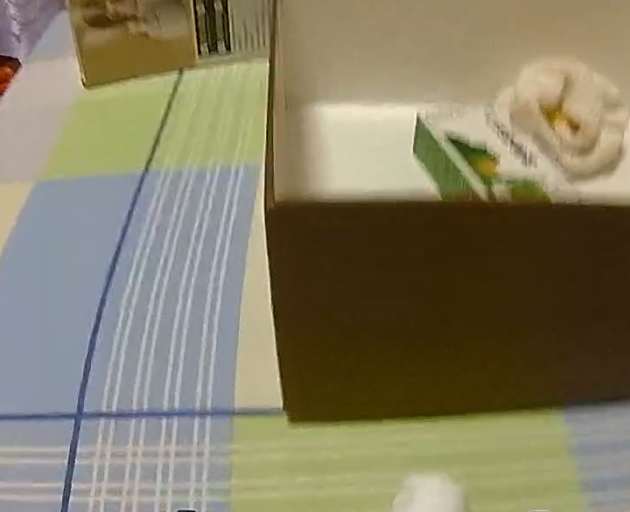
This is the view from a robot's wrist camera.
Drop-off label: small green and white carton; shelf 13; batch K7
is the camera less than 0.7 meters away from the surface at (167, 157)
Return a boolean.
True

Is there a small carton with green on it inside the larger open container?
Yes, a small carton with green on it is inside.

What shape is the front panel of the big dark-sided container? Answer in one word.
Rectangular

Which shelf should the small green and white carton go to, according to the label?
Shelf 13

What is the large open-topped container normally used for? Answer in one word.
Storage

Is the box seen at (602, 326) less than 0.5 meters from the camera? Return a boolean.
True

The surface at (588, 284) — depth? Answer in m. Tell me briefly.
Depth: 0.214 meters.

